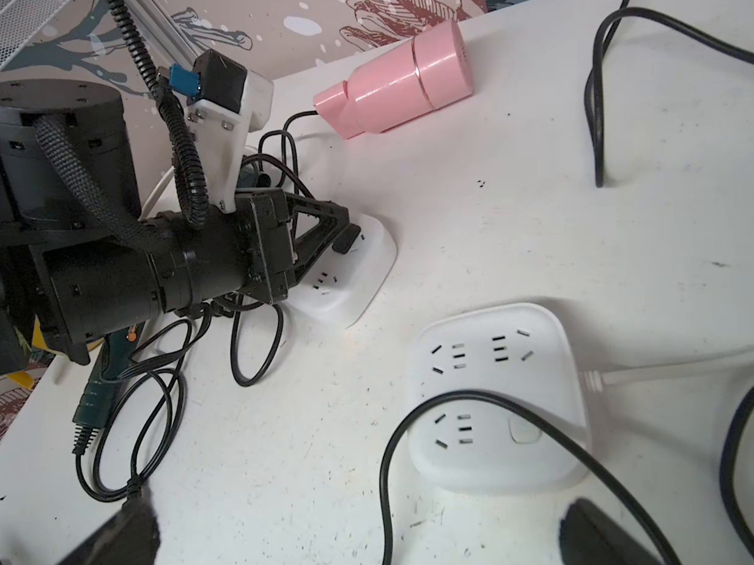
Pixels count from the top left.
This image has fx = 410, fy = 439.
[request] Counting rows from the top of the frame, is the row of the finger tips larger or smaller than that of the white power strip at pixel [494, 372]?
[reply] larger
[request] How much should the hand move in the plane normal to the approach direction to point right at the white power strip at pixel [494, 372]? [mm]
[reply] right: 77 millimetres and down: 61 millimetres
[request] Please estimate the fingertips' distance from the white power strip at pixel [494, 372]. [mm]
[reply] 164 millimetres
